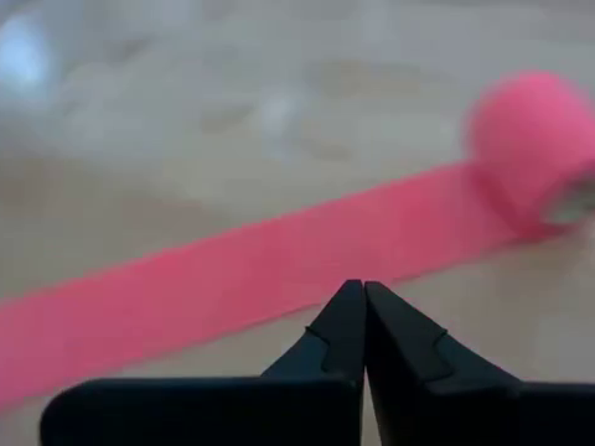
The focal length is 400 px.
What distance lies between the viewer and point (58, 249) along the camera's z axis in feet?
0.75

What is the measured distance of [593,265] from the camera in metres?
0.15

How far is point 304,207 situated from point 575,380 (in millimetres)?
132

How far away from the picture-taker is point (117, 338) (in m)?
0.18

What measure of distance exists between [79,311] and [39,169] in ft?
0.44

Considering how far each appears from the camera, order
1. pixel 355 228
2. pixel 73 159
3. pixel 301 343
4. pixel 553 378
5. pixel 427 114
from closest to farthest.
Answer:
pixel 301 343
pixel 553 378
pixel 355 228
pixel 427 114
pixel 73 159

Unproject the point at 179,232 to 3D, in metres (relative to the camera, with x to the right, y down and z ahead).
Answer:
(-0.061, 0.005, 0.214)

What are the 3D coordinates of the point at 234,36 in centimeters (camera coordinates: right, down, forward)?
(-5.0, -15.0, 32.8)

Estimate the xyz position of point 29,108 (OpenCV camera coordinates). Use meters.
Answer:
(-0.213, -0.091, 0.334)

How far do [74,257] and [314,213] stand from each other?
0.427ft

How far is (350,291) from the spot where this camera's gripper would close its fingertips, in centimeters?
1.5

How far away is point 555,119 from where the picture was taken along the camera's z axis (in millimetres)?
142

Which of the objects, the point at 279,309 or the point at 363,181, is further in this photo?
the point at 363,181

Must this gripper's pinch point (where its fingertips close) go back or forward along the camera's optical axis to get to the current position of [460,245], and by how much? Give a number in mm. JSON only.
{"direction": "forward", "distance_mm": 61}

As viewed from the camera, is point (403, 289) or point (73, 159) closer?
point (403, 289)

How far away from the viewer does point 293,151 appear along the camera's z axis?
0.23 meters

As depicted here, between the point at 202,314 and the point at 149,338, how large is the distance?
0.03 metres

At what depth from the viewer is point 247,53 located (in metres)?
0.31

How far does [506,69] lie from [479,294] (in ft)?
0.49

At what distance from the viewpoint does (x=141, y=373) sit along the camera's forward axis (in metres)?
0.17

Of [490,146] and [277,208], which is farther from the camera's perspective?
[277,208]

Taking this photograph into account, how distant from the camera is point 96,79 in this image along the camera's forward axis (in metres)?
0.34

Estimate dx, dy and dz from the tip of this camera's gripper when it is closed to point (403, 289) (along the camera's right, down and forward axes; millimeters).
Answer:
(26, 8, 55)

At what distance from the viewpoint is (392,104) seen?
23.4 cm

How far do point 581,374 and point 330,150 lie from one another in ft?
0.50

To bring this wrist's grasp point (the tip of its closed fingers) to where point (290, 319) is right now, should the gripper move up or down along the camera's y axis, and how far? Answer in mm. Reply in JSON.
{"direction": "down", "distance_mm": 21}

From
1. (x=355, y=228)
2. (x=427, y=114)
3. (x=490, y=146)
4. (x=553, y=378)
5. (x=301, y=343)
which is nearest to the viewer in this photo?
(x=301, y=343)
